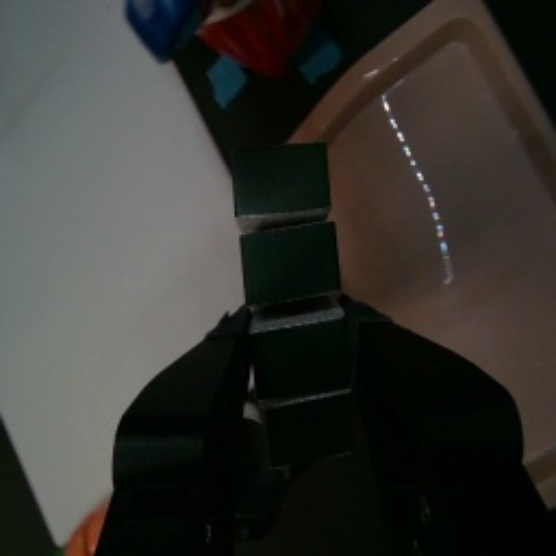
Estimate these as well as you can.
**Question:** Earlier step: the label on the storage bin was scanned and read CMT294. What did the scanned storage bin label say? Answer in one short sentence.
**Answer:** The storage bin label said CMT294.

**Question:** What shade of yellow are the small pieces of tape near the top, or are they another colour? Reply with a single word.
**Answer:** Blue

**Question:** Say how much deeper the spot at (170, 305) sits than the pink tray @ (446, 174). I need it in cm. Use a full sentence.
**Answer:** Relative to the camera, the spot at (170, 305) is deeper than the pink tray @ (446, 174) by 5 centimeters.

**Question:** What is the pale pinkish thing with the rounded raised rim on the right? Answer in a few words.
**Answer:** A shallow tray

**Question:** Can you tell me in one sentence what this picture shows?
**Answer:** A black gripper holds a row of dark green blocks, with a white surface on the left and a pinkish tray on the right.

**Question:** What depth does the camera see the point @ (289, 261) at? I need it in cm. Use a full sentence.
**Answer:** The depth of the point @ (289, 261) is 12 centimeters.

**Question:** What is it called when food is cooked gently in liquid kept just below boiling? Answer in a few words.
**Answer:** Simmering

